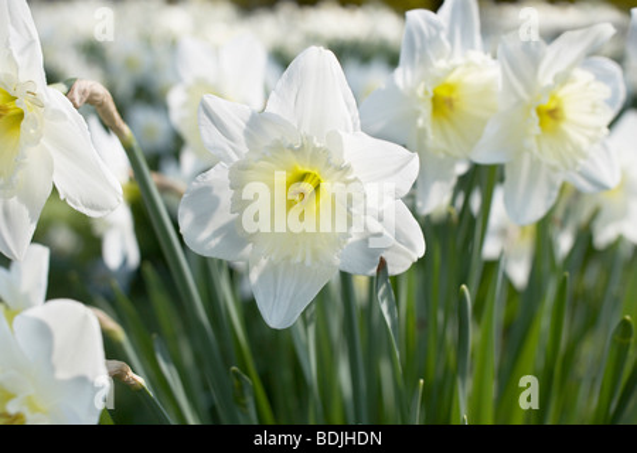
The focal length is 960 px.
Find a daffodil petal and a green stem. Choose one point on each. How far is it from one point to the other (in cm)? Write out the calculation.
Daffodil petal: pixel (78, 163), depth ≈ 30.4 cm
Green stem: pixel (180, 275), depth ≈ 36.2 cm
Offset in the image plane ≈ 4.5 cm
Depth offset = 36.2 − 30.4 = 5.8 cm
Distance = √(offset in the image plane² + depth offset²) = √(4.5² + 5.8²) = 7.3 cm
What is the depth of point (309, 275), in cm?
32.0
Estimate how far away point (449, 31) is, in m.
0.378
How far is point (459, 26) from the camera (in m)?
0.378
